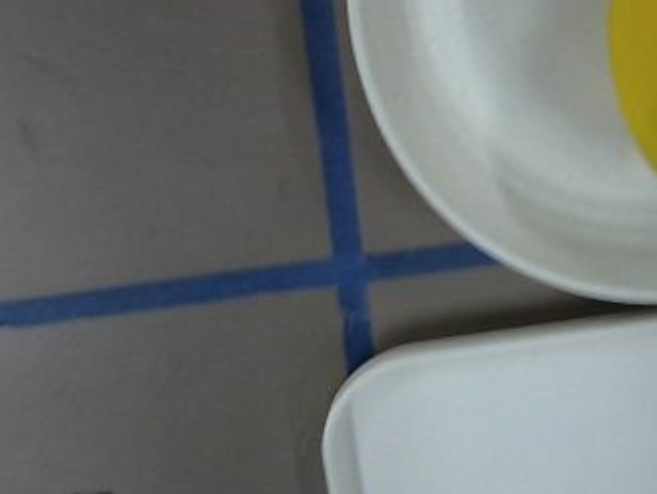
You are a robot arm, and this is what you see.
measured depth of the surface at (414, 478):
34 cm.
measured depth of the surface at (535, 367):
32 cm.
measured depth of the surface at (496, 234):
28 cm.
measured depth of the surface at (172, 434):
33 cm.
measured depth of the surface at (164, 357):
32 cm.
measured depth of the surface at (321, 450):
33 cm.
